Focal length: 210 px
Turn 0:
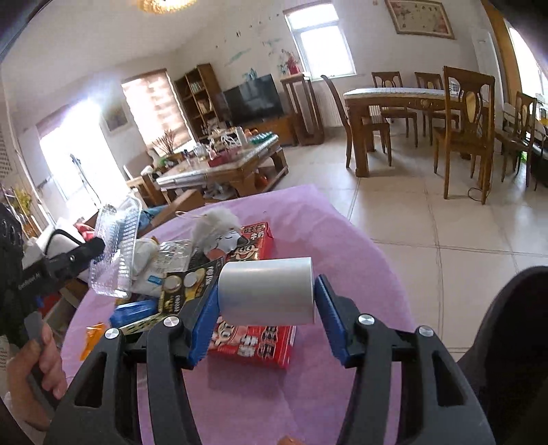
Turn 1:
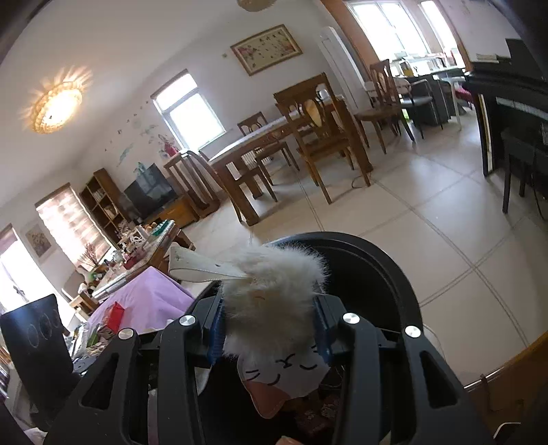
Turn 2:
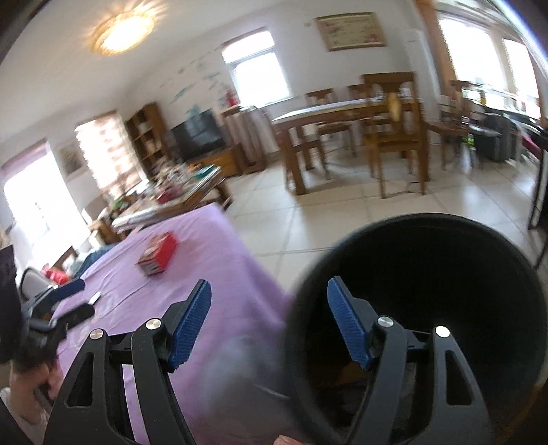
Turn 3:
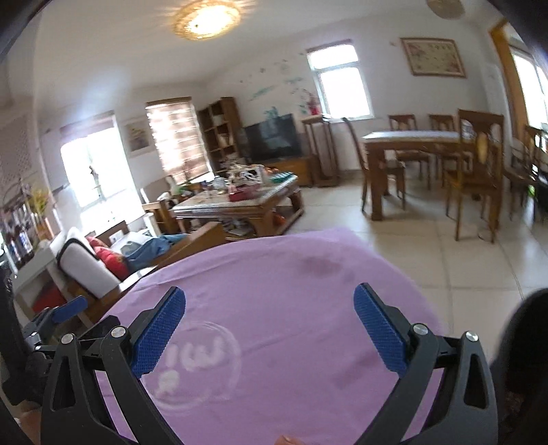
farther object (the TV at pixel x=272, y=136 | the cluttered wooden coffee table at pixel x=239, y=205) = the TV
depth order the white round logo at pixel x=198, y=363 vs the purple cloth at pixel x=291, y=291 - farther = the purple cloth
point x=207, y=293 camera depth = 13.2 inches
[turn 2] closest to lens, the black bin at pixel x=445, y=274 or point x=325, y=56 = the black bin at pixel x=445, y=274
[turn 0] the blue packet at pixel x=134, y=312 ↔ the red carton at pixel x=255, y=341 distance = 6.5 inches
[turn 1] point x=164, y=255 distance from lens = 75.6 inches
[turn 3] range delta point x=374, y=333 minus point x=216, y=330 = -6.8 inches
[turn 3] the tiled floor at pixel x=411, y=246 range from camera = 52.5 inches
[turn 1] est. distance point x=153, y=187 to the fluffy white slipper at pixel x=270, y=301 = 151.0 inches
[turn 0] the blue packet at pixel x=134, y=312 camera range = 8.2 inches
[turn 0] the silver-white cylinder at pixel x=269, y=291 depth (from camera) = 4.3 inches
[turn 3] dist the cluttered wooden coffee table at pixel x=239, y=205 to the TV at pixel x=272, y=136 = 85.3 inches
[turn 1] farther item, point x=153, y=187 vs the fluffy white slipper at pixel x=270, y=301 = point x=153, y=187
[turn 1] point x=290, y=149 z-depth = 115.6 inches
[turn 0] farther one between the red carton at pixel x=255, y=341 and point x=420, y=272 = point x=420, y=272
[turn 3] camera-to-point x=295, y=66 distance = 109.0 inches
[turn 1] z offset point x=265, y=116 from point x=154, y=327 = 105.8 inches
